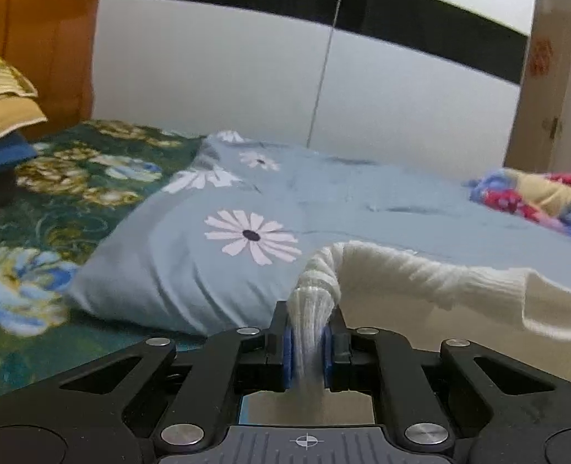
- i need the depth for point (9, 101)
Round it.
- 48 cm
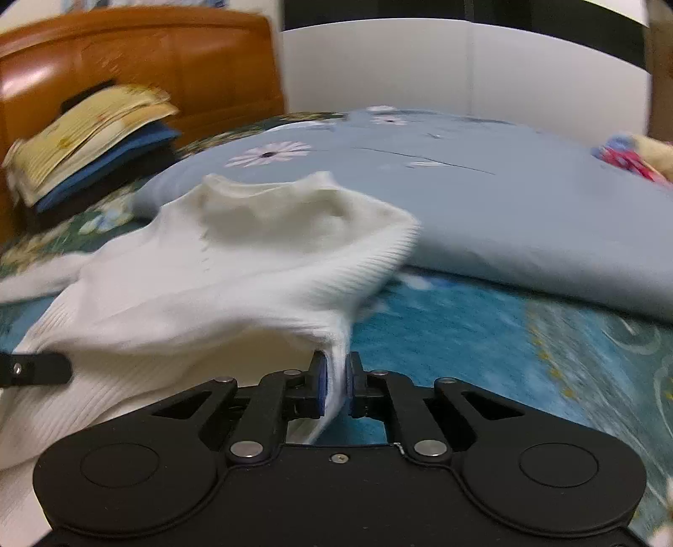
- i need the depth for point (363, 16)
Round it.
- 121 cm
